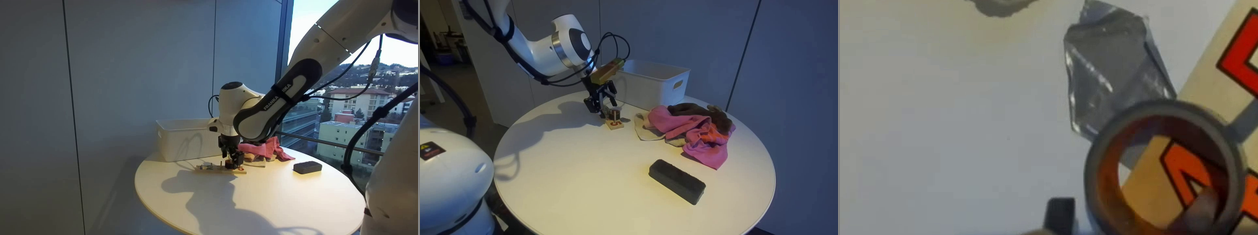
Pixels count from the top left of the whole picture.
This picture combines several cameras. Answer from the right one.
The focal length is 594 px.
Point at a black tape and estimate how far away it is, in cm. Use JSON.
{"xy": [1115, 199], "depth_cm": 19.3}
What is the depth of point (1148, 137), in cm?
19.6
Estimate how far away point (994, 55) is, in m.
0.222
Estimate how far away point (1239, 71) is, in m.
0.191
